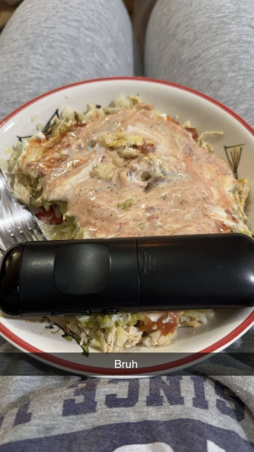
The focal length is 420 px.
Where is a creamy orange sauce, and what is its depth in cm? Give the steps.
Position in the image: (137, 179)
Opposite edges: (21, 157), (231, 197)
Span in pixels = √((231 - 21)² + (197 - 157)²) = 214 px
True span ≈ 15.5 cm
Distance from the camera = focal length × true span / span in pixels = 420 × 15.5 / 214 = 30.4 cm
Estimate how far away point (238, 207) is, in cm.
30.1
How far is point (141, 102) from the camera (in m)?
0.335
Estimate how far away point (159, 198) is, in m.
0.295
